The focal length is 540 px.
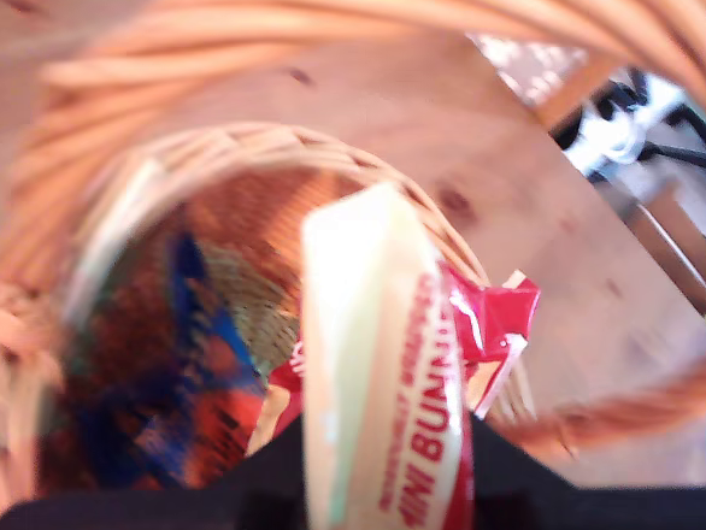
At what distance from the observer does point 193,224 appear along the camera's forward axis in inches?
9.34

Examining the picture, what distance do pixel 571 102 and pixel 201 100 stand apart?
31.3 cm

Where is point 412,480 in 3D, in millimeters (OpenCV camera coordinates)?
(7, 25, 64)

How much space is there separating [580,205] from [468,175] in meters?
0.117

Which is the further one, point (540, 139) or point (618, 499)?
point (540, 139)

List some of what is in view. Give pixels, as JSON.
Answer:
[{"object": "basket", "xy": [274, 152]}, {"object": "blue bag", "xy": [201, 331]}]

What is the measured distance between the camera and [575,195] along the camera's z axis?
1.585ft

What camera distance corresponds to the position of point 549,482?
0.078 metres

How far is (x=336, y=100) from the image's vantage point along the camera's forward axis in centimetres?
41.7

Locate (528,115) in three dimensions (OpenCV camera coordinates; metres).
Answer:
(0.165, -0.141, 0.511)

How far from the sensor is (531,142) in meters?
0.494

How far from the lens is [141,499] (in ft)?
0.192

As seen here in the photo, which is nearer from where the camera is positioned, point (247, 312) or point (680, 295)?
point (247, 312)

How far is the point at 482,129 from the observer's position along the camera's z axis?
0.474m

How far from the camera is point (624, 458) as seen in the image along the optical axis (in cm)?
36.8

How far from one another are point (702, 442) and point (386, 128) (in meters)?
0.339

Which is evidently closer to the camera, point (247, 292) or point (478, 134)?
point (247, 292)
